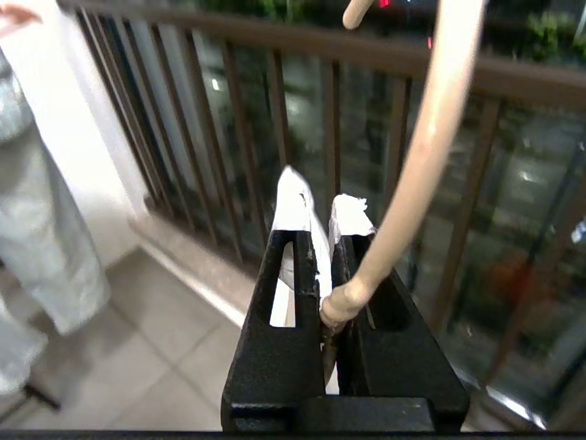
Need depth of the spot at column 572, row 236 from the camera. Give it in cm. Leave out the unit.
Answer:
53.4
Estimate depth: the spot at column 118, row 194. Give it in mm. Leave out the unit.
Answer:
1543
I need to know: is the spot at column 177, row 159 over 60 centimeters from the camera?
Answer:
yep
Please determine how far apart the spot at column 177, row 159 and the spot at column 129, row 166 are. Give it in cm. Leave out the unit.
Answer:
33.4
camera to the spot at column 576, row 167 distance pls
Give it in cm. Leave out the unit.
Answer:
47.8
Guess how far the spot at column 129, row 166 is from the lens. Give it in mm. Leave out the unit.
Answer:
1459
